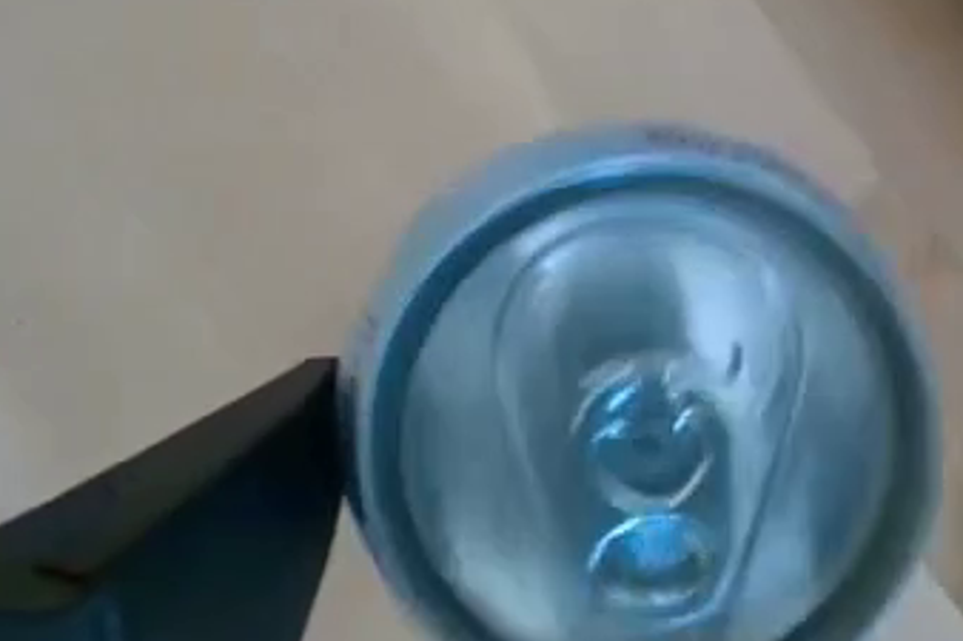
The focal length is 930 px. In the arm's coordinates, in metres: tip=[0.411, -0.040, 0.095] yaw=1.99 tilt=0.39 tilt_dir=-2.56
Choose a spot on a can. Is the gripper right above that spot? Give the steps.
Can: pixel (639, 386)
Where the gripper would land: (667, 404)
Error right in the picture ≈ -0.003 m
Error up in the picture ≈ 0.003 m
Picture right, in the arm's axes = (cos(yaw), sin(yaw)) = (cos(1.99), sin(1.99)) = (-0.407, 0.913)
Picture up, in the arm's axes = (-sin(yaw), cos(yaw)) = (-0.913, -0.407)
Move = error right × picture right + error up × picture up = -0.003 × (-0.407, 0.913) + 0.003 × (-0.913, -0.407) = (-0.002, -0.004) m
Target = tip + move = (0.411, -0.040) + (-0.002, -0.004) = (0.409, -0.044) m
Length of the move = √((-0.002)² + (-0.004)²) = 0.004 m
Lined up (within 0.02 m)? 0.004 < 0.02, so yes
